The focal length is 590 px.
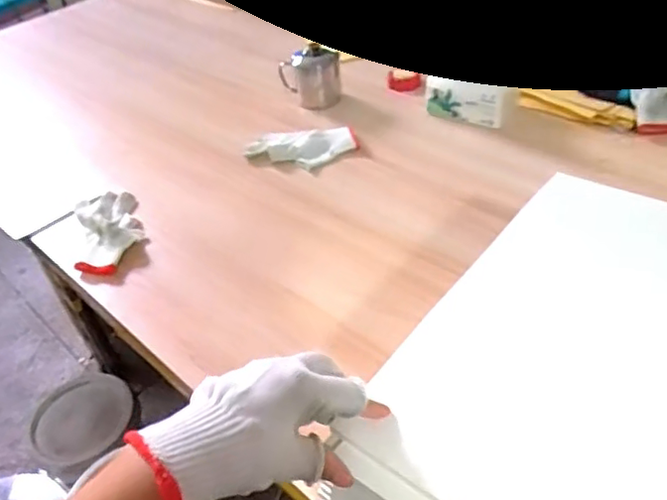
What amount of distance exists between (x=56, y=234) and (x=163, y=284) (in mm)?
223

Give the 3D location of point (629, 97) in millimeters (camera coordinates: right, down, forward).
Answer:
(499, -257, 997)

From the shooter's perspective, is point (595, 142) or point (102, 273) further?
point (595, 142)

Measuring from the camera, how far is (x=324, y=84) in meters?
1.14

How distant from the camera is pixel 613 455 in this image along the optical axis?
0.41m

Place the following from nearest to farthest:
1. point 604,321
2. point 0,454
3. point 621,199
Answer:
point 604,321
point 621,199
point 0,454

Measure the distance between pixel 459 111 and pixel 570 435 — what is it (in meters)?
0.73

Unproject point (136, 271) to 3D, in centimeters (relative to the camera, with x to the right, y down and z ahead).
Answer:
(-28.0, 3.0, 84.2)

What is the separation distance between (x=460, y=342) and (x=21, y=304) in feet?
6.29

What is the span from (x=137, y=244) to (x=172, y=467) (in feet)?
2.00

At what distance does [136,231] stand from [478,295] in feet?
1.92

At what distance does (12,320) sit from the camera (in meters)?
1.96

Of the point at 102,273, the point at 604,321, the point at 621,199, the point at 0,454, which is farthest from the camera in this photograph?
the point at 0,454

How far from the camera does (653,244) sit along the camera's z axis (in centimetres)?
53.0

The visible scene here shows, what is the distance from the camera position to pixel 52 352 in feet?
5.97

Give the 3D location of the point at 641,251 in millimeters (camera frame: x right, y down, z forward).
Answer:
(273, 1, 525)

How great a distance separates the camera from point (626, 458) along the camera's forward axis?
1.323 ft

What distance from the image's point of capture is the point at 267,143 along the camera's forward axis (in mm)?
1034

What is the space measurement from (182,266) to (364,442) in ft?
1.70

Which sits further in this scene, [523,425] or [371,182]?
[371,182]

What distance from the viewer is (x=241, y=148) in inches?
41.87

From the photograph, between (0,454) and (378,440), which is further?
(0,454)

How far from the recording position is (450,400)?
0.44 metres
